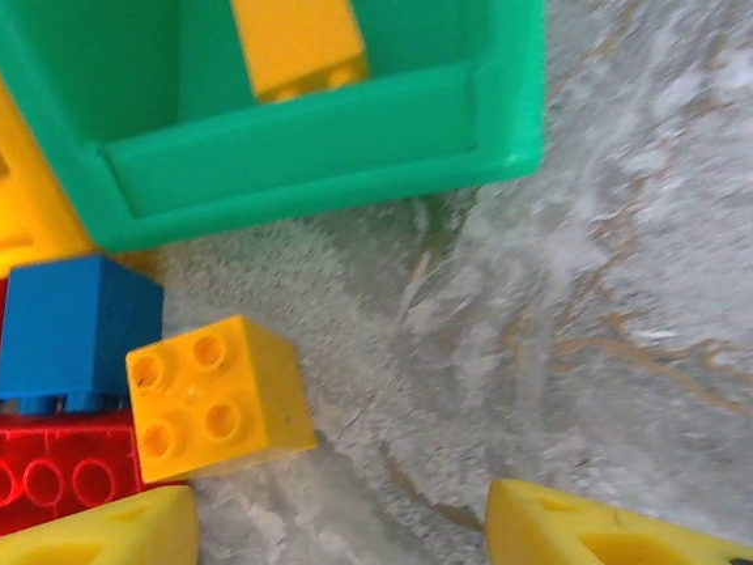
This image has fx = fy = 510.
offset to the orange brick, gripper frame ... Left by 27 mm, up by 8 mm and forward by 24 mm
